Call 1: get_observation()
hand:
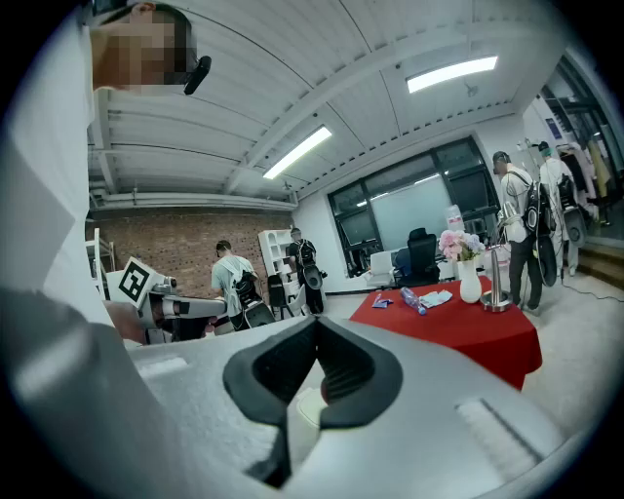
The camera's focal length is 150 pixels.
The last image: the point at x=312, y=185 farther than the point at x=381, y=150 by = 1.03 metres
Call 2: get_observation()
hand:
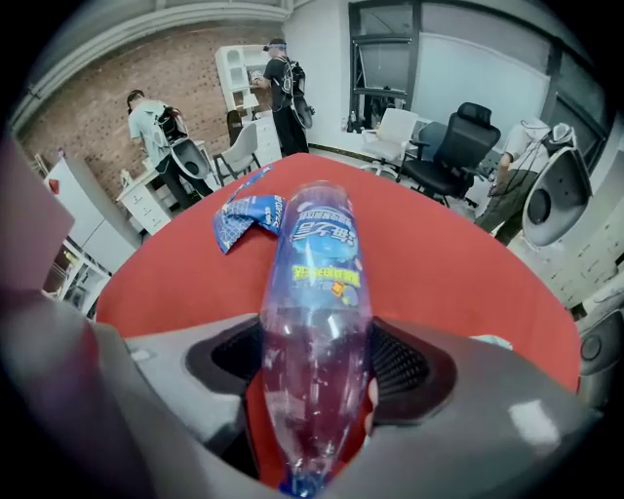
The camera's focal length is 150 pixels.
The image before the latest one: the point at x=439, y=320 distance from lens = 0.48 metres
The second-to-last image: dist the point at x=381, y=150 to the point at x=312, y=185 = 1.82 metres
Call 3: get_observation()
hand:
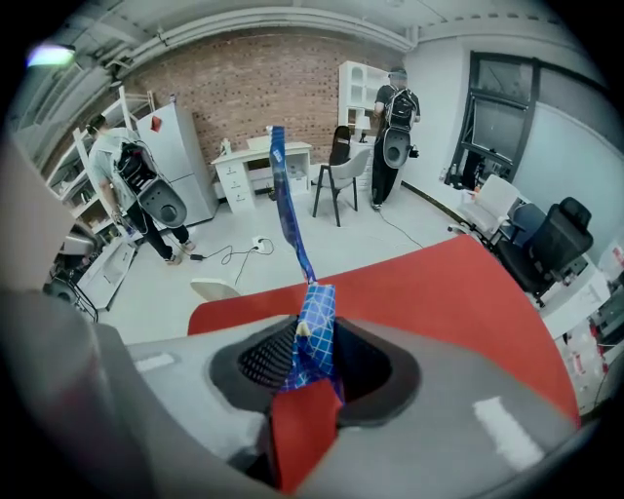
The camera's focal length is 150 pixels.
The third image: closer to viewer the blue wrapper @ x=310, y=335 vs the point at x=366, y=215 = The blue wrapper @ x=310, y=335
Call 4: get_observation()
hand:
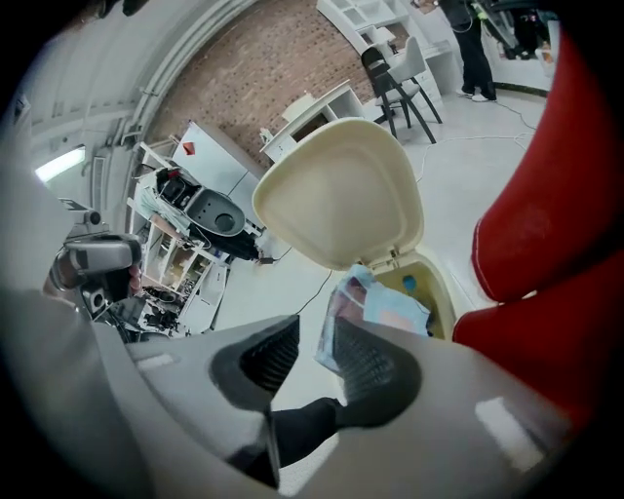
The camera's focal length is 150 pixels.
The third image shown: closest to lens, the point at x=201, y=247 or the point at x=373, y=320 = The point at x=373, y=320
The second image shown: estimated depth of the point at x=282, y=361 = 0.06 metres
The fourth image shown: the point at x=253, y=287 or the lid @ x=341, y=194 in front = The lid @ x=341, y=194
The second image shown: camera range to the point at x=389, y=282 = 0.14 metres
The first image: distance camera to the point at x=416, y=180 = 2.62 metres
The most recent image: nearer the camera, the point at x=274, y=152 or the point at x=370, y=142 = The point at x=370, y=142
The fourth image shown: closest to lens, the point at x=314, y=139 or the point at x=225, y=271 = The point at x=314, y=139
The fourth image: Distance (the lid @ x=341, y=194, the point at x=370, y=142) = 0.06 metres
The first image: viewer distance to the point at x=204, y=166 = 1.85 metres
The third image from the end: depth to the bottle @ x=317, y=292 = 0.07 metres
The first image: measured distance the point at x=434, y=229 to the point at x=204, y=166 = 4.34 metres
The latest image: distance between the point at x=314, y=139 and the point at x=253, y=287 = 1.49 metres
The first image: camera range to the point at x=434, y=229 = 2.49 metres
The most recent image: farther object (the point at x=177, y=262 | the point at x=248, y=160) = The point at x=177, y=262
